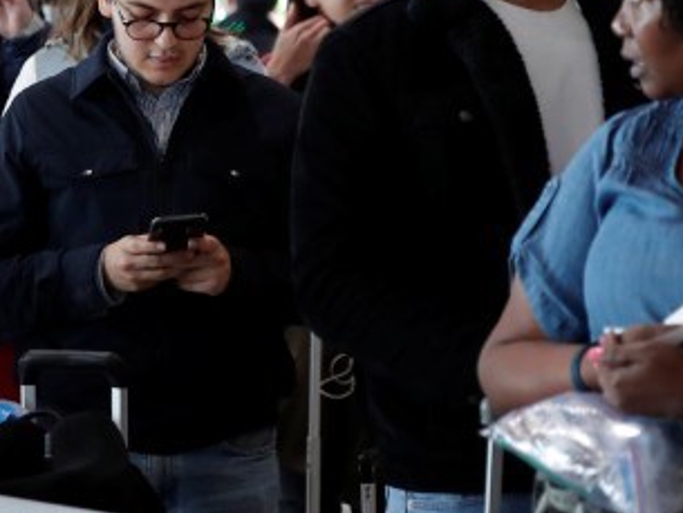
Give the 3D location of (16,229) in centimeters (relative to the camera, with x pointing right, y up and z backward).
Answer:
(-52, 4, -380)

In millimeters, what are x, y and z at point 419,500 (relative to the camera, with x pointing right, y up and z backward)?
(99, -310, -3054)

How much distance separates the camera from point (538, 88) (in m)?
3.04

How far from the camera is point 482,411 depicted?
106 inches

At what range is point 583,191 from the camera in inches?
100

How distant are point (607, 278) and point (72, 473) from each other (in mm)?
972

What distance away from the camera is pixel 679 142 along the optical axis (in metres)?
2.49

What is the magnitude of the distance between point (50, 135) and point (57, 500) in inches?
32.1

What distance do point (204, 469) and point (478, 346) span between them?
904 millimetres

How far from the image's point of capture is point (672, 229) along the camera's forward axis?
7.92ft

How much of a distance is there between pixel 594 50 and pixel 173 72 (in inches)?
34.9

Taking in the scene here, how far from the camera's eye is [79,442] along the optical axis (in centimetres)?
328

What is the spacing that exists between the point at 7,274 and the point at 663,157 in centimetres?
152

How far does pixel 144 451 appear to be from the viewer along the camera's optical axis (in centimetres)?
366

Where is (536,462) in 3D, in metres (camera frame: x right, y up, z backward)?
(0.20, -0.21, -2.42)

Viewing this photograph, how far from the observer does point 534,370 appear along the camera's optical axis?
8.26 ft

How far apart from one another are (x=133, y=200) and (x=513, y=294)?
4.00 ft

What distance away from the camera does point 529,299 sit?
2.60 meters
